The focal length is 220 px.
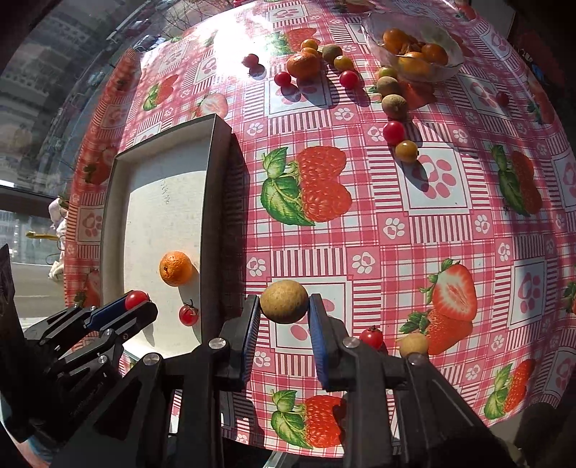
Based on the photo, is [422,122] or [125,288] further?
[125,288]

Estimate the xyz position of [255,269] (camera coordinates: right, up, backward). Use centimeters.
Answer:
(-2.5, -2.2, -20.6)

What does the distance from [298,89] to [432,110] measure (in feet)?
0.498

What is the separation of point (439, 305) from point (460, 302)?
0.077 feet

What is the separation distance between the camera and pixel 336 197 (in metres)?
0.189

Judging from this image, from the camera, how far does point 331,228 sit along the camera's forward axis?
18.9 cm

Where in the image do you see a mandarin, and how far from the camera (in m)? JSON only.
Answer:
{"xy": [303, 64], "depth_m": 0.179}

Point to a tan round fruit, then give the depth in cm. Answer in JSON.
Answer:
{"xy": [283, 302], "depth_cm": 10.8}

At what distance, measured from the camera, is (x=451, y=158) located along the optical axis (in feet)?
0.510

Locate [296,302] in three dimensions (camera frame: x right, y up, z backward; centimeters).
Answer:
(0.7, -2.9, -10.9)

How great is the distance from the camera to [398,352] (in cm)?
16.2

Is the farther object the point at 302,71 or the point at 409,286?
the point at 302,71

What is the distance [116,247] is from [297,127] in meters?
0.305

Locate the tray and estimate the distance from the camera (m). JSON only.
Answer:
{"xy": [162, 215], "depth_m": 0.244}

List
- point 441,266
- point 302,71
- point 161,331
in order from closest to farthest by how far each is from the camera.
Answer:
point 441,266, point 302,71, point 161,331

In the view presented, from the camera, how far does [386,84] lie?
159 millimetres

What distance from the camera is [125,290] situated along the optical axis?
0.863 feet

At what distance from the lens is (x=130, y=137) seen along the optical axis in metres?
0.299

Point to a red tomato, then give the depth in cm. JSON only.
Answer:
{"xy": [371, 336], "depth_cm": 15.5}

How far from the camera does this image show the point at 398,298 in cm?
16.7

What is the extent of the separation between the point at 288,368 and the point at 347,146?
0.219 meters
